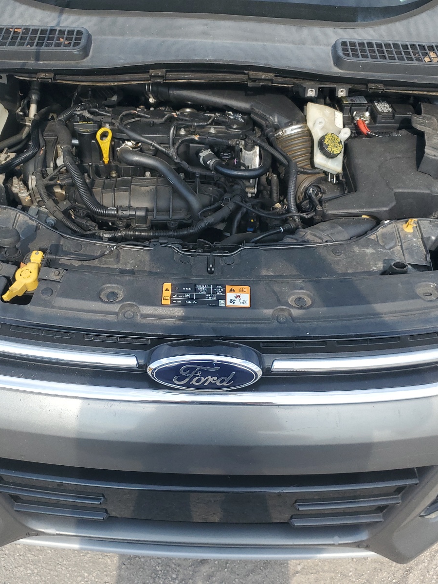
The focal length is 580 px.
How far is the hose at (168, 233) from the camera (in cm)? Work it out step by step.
Edge pixels: (99, 235), (240, 200)
Actual size ≈ 33.1 cm
Size in pixels = sqrt((240 - 99)^2 + (235 - 200)^2) = 145 px
Distance from the camera = focal length * actual size / size in pixels = 580 * 33.1 / 145 = 132.4 cm
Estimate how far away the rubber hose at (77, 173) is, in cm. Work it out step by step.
Edge pixels: (55, 122), (113, 218)
Actual size ≈ 25.0 cm
Size in pixels = sqrt((113 - 55)^2 + (218 - 122)^2) = 112 px
Distance from the camera = focal length * actual size / size in pixels = 580 * 25.0 / 112 = 129.5 cm
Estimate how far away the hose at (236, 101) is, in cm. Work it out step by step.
Edge pixels: (147, 85), (304, 121)
Actual size ≈ 39.8 cm
Size in pixels = sqrt((304 - 147)^2 + (121 - 85)^2) = 161 px
Distance from the camera = focal length * actual size / size in pixels = 580 * 39.8 / 161 = 143.4 cm
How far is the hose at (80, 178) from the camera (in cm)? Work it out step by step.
Edge pixels: (55, 122), (114, 218)
Actual size ≈ 25.2 cm
Size in pixels = sqrt((114 - 55)^2 + (218 - 122)^2) = 113 px
Distance from the camera = focal length * actual size / size in pixels = 580 * 25.2 / 113 = 129.3 cm
